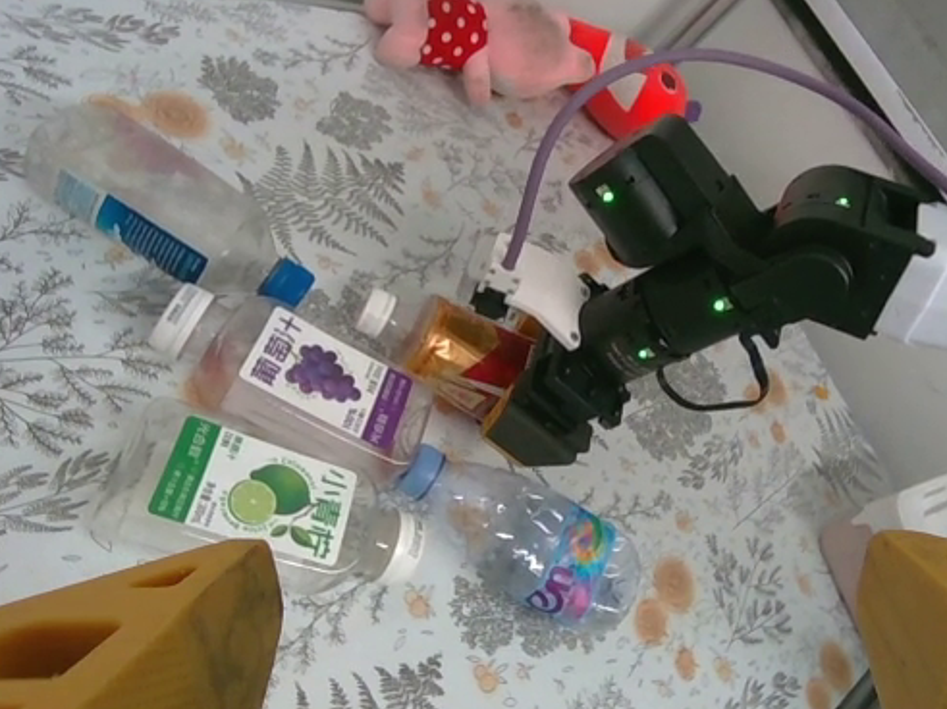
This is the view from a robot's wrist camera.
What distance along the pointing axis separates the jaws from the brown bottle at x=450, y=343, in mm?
351 mm.
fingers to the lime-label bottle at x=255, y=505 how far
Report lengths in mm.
322 mm.
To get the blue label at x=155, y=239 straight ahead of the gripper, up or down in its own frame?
Down.
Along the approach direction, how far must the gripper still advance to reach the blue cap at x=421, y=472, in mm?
285 mm.
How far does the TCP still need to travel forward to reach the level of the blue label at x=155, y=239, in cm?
31.8 cm.
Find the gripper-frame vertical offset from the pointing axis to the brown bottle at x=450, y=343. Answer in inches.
Down by 6.5 in.
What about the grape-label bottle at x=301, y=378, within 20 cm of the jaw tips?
No.
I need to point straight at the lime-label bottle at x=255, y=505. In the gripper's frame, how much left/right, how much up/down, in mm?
Left by 150 mm, then down by 182 mm.
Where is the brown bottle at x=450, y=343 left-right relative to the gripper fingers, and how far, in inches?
Left by 2.8 in.
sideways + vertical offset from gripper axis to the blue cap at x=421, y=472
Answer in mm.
Left by 82 mm, then down by 214 mm.
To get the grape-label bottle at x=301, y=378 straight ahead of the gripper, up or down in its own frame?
Down.
